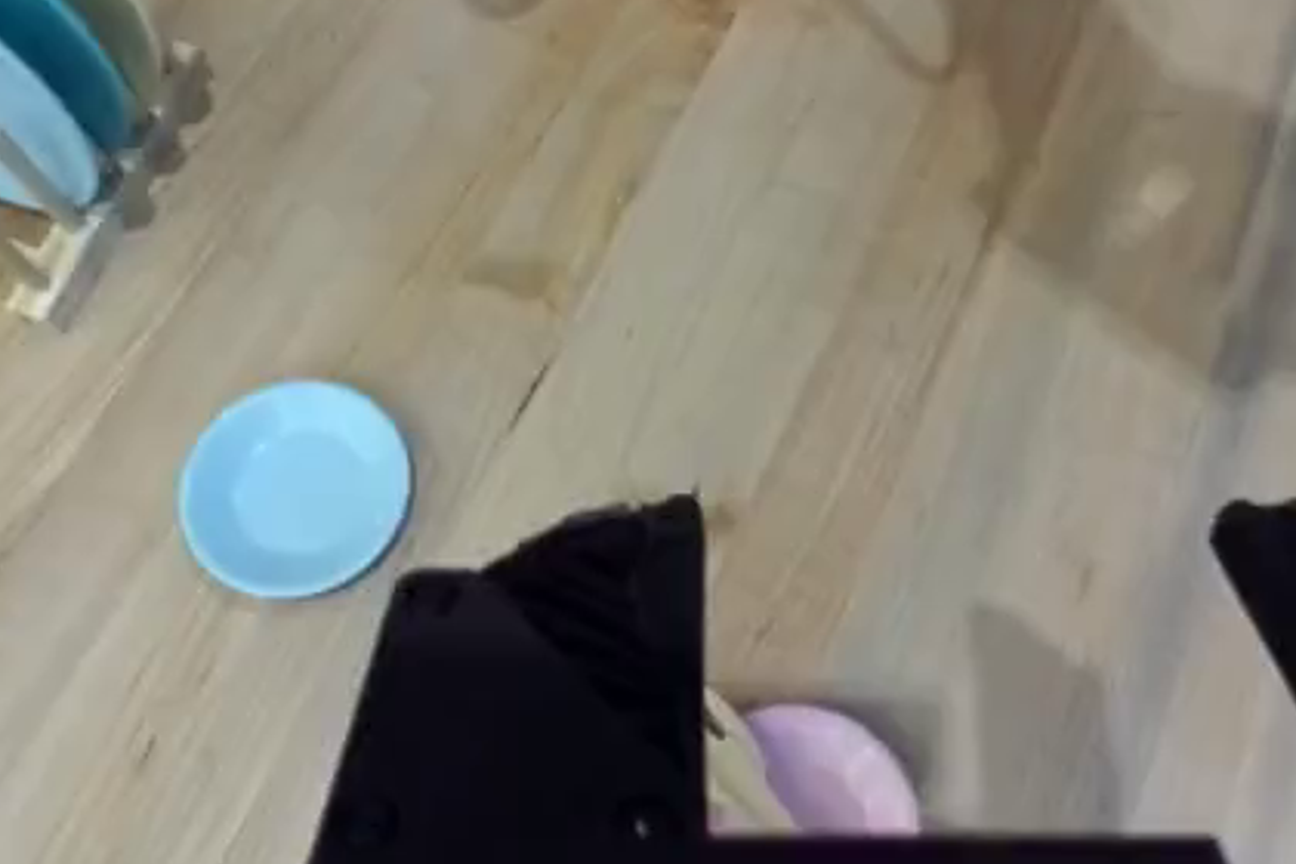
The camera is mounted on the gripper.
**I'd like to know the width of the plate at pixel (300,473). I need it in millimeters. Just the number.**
79

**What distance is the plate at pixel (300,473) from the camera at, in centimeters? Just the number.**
40.2

